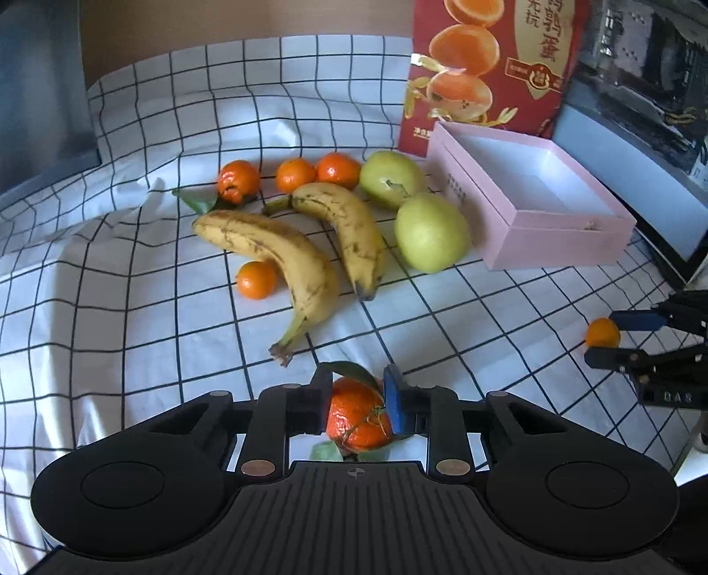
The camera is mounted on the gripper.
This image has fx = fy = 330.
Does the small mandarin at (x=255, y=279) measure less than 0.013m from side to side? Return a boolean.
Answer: False
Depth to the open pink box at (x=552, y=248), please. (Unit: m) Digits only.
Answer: 0.275
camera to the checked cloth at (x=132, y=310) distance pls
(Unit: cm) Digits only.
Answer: 23.0
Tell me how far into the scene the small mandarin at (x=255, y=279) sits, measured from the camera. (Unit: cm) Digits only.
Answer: 23.2
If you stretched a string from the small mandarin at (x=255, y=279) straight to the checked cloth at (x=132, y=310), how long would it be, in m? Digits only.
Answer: 0.115
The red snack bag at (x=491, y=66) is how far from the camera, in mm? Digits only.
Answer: 321
